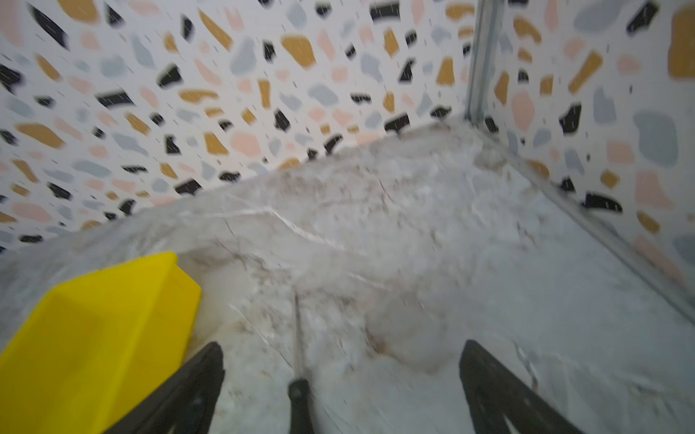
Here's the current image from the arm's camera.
**Which is closest to the pincers, the yellow bin at pixel <97, 347> or the screwdriver at pixel <298, 389>? Tell me briefly.**
The nearer one: the screwdriver.

